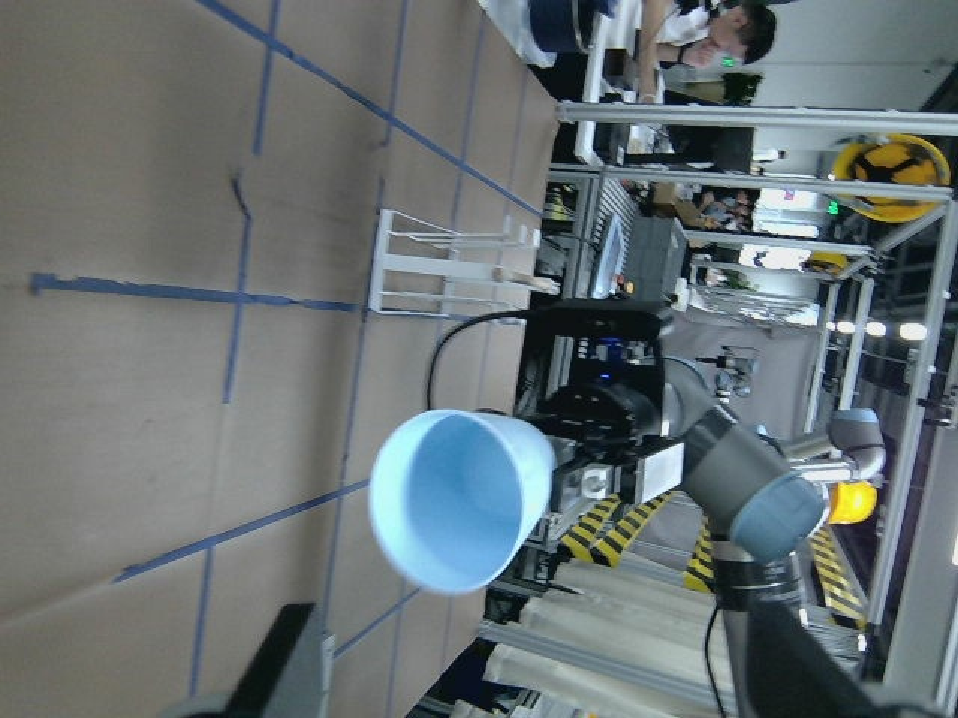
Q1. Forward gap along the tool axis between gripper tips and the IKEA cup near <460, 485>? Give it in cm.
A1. The forward distance from the fingertips along the approach axis to the IKEA cup near <460, 485> is 19.5cm.

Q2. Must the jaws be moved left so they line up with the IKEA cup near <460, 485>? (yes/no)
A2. Yes

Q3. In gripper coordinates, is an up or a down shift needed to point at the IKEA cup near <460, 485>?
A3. In gripper coordinates, the vertical direction toward the IKEA cup near <460, 485> is down.

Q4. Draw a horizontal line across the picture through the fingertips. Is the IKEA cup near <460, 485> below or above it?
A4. The IKEA cup near <460, 485> appears above the fingertips in the picture.

